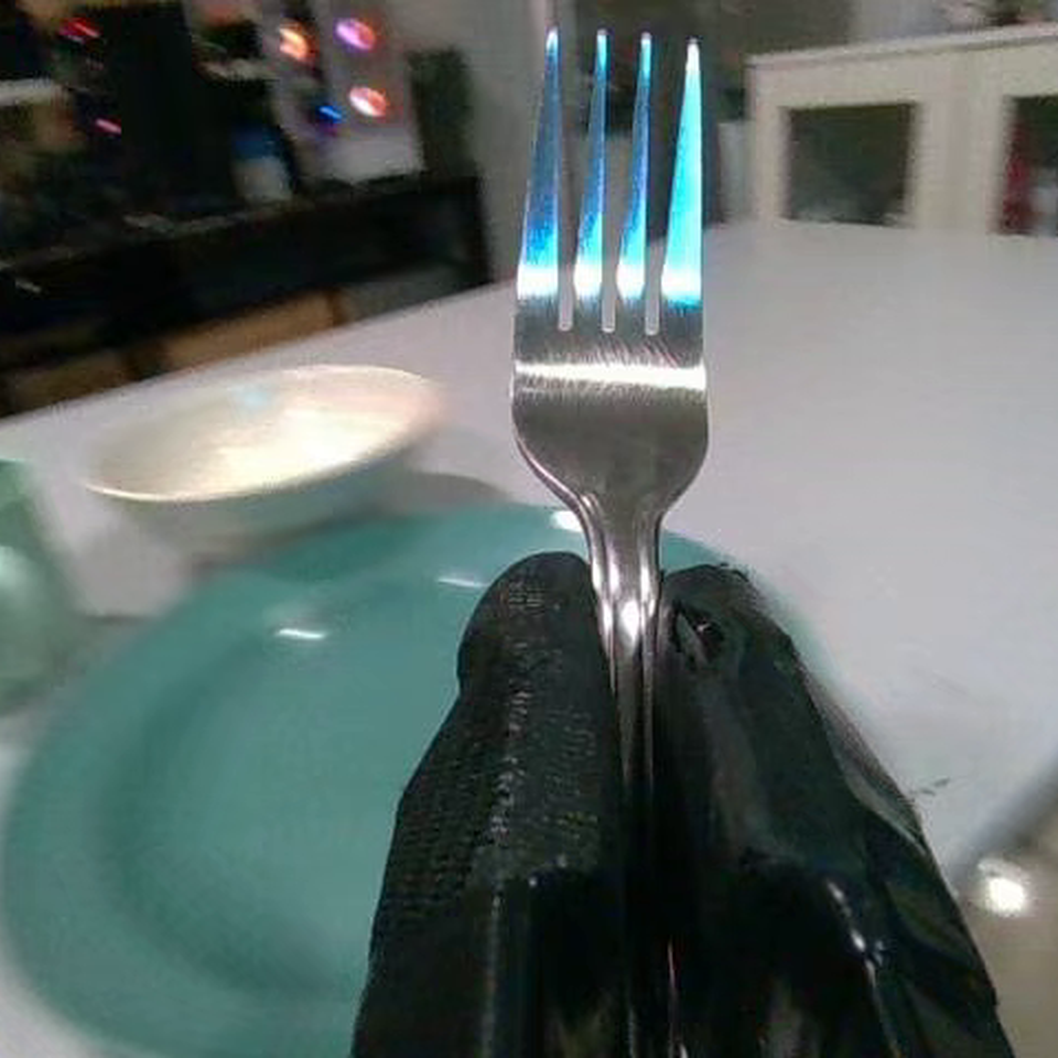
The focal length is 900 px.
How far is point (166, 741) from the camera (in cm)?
28.9
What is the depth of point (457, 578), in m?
0.348
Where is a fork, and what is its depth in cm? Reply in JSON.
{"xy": [611, 373], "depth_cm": 11.5}
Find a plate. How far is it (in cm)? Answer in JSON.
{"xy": [199, 821], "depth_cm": 26.0}
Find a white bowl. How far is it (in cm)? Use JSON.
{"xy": [243, 461], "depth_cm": 44.5}
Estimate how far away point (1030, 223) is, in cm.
110.7
